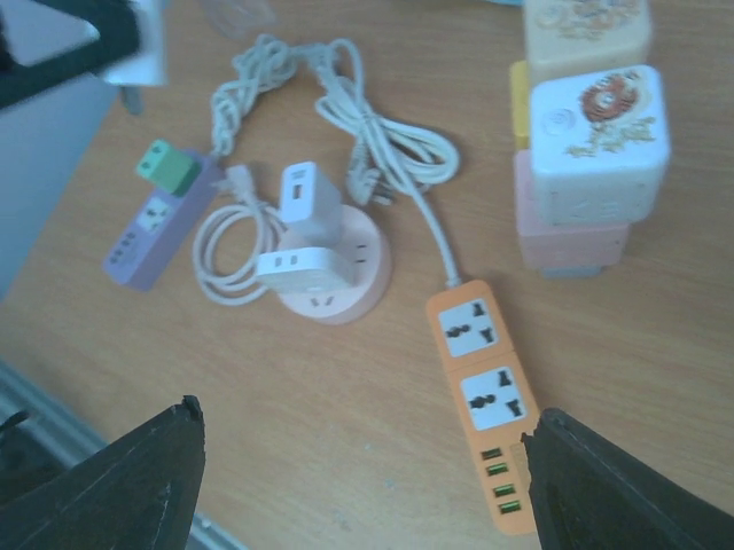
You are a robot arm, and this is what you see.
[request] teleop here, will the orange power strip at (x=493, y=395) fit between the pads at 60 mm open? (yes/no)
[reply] Yes
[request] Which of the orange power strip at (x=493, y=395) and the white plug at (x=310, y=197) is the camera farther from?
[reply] The white plug is more distant.
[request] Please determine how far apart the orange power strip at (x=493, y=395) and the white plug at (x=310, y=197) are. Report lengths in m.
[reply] Just about 0.190 m.
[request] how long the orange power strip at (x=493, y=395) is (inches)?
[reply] Around 6.1 in, longest side.
